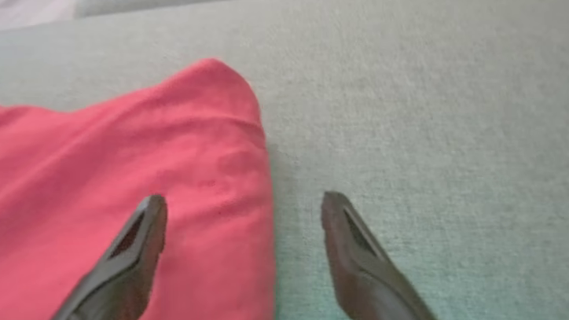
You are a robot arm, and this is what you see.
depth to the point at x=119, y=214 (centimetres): 13.5
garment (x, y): x=8, y=210
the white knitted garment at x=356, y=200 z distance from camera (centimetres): can't see any white knitted garment
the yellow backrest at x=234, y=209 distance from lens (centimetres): no yellow backrest in view
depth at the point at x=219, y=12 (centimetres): 29.7
